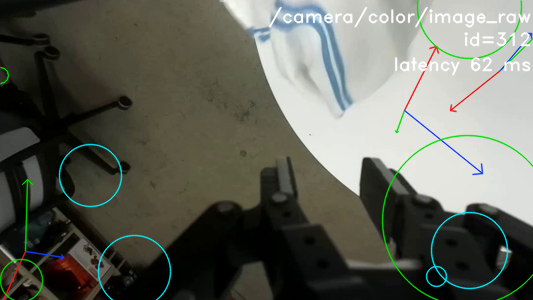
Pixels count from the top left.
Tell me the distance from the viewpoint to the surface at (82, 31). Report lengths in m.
1.63 m.
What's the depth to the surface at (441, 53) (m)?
0.55 m.
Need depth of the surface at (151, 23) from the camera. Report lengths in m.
1.50 m.
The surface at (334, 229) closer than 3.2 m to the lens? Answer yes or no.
Yes.
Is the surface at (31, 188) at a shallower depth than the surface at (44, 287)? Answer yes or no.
Yes.
